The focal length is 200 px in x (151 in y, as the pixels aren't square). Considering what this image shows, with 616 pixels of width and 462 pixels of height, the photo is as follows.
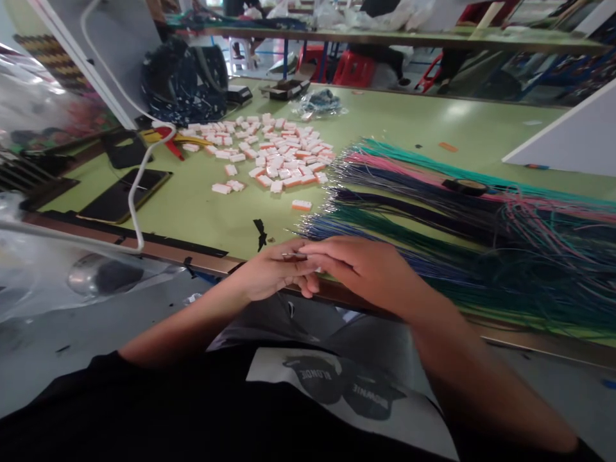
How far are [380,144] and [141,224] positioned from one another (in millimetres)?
544

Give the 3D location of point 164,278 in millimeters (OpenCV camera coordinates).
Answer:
(-400, 177, 513)

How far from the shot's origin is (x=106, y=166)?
349 mm

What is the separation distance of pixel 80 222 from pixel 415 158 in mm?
652

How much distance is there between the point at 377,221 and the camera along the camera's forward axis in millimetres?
349

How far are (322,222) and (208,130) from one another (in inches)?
16.81

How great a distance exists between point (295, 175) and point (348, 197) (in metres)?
0.114

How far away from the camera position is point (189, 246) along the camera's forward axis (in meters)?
0.284

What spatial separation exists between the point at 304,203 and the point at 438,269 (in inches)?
9.17

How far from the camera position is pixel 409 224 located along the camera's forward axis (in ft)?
1.175

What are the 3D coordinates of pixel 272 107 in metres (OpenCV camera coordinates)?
(-0.113, -0.507, 0.616)

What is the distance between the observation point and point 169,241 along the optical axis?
284mm

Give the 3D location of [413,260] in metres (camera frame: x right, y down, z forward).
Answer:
(0.147, 0.055, 0.318)

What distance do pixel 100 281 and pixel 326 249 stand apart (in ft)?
1.839

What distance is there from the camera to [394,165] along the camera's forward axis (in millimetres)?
446

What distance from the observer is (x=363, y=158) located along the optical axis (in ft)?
1.478

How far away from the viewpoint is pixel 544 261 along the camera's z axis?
0.305 meters

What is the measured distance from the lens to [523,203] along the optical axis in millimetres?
355
